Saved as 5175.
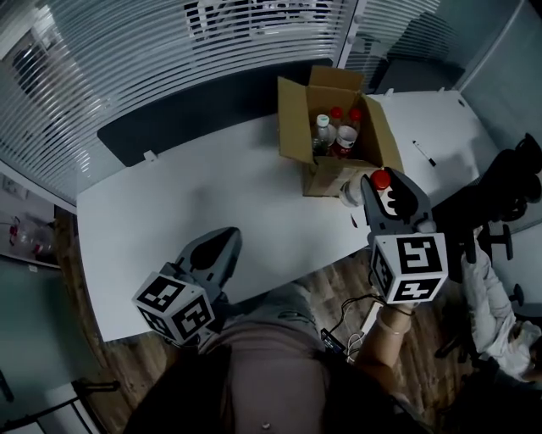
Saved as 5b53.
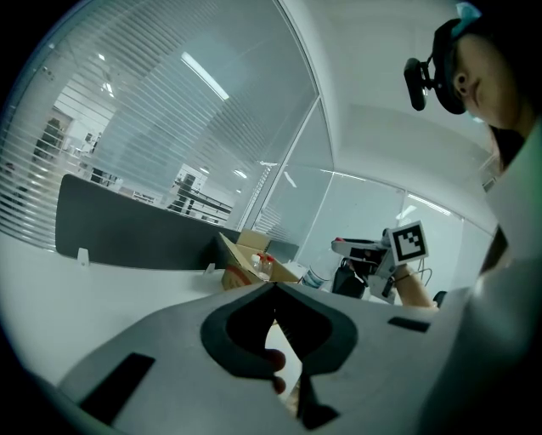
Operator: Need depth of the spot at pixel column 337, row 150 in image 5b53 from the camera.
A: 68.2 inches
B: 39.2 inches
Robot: A
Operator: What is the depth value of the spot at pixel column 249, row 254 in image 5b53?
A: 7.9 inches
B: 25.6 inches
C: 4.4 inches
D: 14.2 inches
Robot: B
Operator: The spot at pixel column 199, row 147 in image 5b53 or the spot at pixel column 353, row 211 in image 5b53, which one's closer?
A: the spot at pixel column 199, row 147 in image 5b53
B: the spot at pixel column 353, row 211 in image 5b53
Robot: A
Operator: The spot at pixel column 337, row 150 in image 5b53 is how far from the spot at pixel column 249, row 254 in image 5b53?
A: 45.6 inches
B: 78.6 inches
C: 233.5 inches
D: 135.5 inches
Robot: B
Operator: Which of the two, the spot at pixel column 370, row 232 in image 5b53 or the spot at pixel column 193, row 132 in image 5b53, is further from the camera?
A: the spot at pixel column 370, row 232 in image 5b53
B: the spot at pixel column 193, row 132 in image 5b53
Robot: A
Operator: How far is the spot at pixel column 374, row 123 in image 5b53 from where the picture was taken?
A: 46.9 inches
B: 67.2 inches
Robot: A
